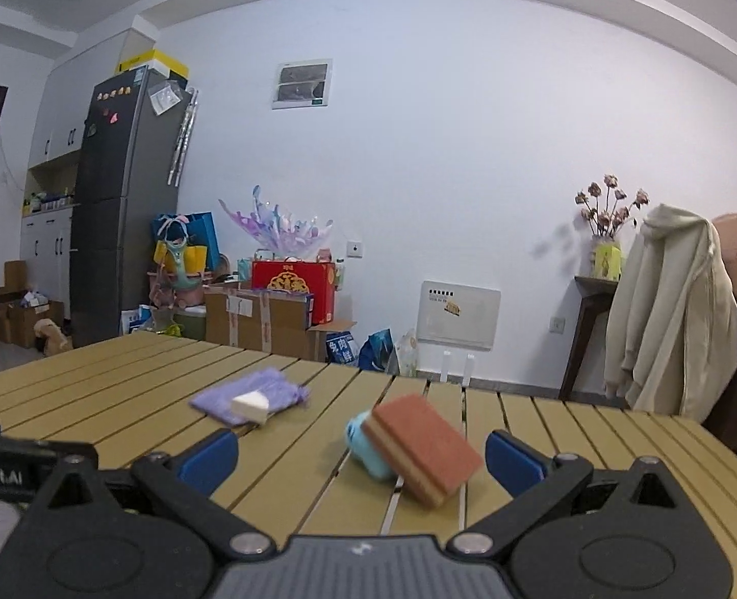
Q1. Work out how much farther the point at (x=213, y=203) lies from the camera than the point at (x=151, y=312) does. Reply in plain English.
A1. The extra depth of the point at (x=213, y=203) over the point at (x=151, y=312) is 0.36 m.

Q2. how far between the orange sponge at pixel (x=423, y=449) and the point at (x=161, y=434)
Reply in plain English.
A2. Taking depth into account, the orange sponge at pixel (x=423, y=449) and the point at (x=161, y=434) are 0.28 m apart.

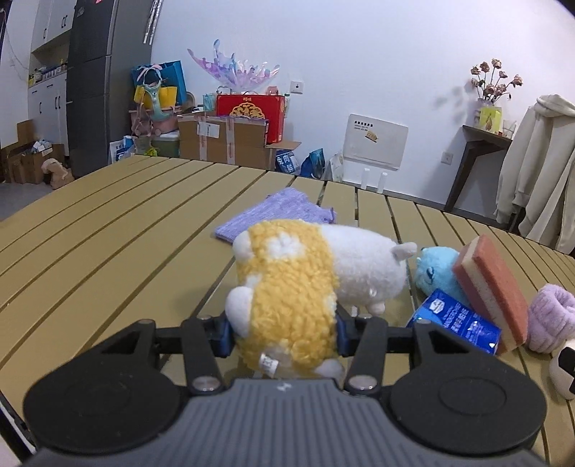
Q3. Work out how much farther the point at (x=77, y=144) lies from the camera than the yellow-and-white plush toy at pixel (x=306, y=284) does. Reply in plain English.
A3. The extra depth of the point at (x=77, y=144) over the yellow-and-white plush toy at pixel (x=306, y=284) is 1.46 m.

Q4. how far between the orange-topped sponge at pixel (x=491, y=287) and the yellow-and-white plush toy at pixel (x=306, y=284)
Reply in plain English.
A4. Taking depth into account, the orange-topped sponge at pixel (x=491, y=287) and the yellow-and-white plush toy at pixel (x=306, y=284) are 0.17 m apart.

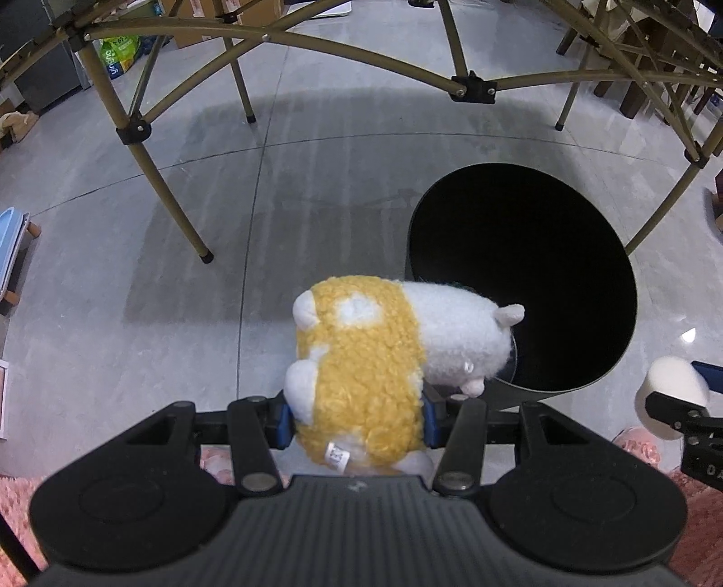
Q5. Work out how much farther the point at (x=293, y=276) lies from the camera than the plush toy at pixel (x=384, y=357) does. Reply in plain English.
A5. The extra depth of the point at (x=293, y=276) over the plush toy at pixel (x=384, y=357) is 0.44 m.

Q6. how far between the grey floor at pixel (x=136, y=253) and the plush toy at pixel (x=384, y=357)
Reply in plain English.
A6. Taking depth into account, the grey floor at pixel (x=136, y=253) and the plush toy at pixel (x=384, y=357) are 0.71 m apart.

